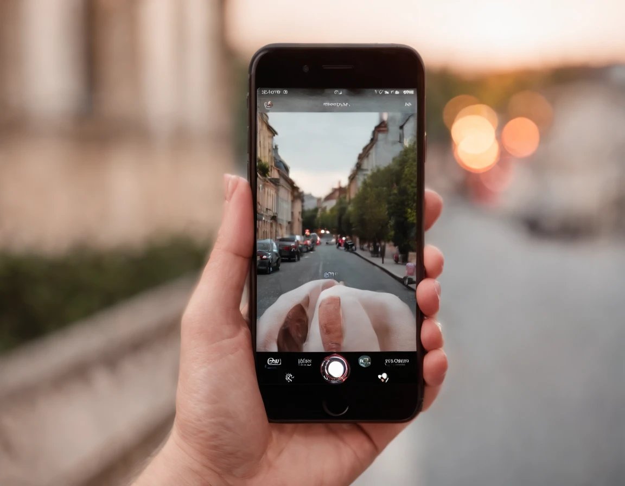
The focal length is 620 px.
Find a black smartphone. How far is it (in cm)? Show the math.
Location: (338, 229)
Edges: (336, 44), (338, 419)
Span in the image = √((338 − 336)² + (419 − 44)²) = 375 px
Real span ≈ 13.9 cm
Distance = focal length × real span / span in the image = 620 × 13.9 / 375 = 23.0 cm
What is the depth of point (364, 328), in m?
0.230
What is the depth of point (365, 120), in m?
0.231
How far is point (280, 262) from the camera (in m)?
0.230
